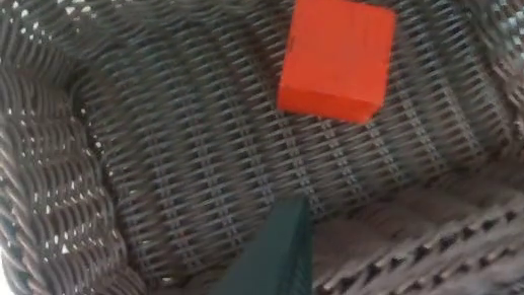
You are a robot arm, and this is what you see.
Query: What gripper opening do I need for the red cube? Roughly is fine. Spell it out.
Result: Two inches.
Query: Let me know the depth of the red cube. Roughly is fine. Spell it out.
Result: Eleven inches.
